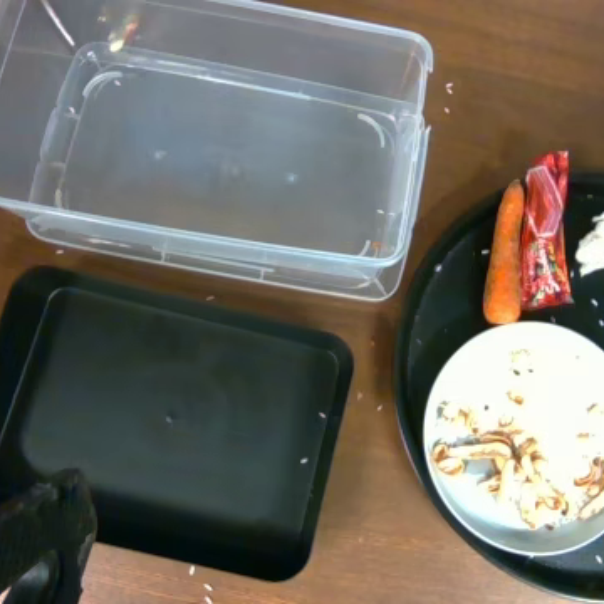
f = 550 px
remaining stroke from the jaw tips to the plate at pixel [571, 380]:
31.8 centimeters
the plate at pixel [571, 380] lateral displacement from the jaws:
right: 17.8 centimeters
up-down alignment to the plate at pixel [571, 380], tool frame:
down: 19.1 centimeters
